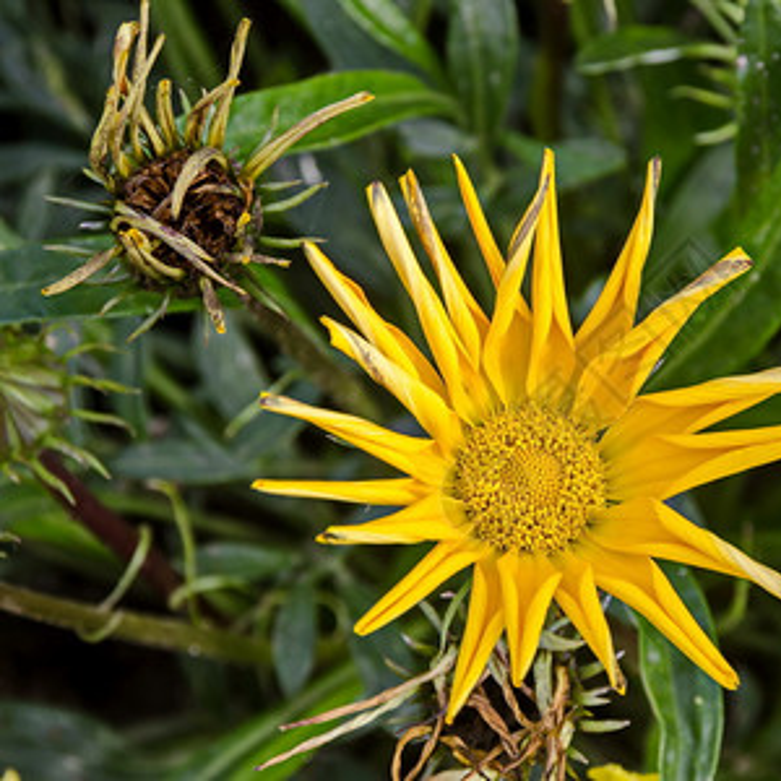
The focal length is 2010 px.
Okay, and how long is the yellow petal at (548, 300)?
=> 2.9 cm.
I need the width of the flower stem at (108, 524).
=> 0.4 cm.
In the real world, how wide is the flower center disc at (529, 480)?
=> 1.9 cm.
What's the z-distance of the yellow petal at (548, 300) from the camera?
=> 23.6 cm.
